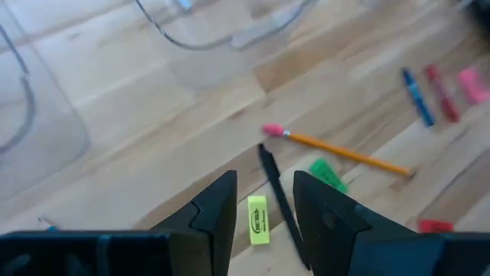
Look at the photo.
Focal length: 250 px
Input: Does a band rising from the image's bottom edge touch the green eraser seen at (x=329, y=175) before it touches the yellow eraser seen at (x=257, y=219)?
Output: no
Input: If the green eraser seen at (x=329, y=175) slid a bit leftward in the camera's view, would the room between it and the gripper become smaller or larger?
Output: smaller
